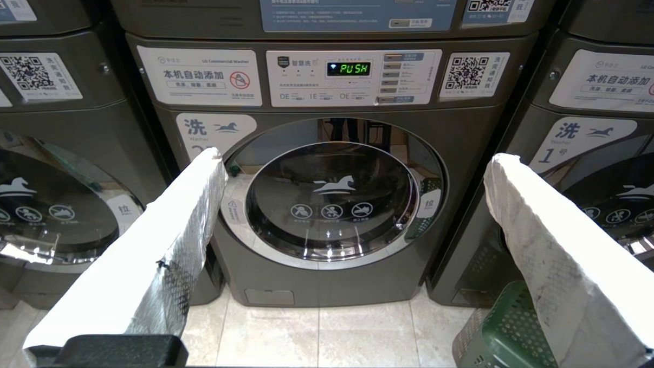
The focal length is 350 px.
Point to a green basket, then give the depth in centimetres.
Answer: column 506, row 333, 111.8 cm
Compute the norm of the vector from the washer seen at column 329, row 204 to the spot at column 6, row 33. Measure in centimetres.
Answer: The distance from the washer seen at column 329, row 204 to the spot at column 6, row 33 is 63.8 cm.
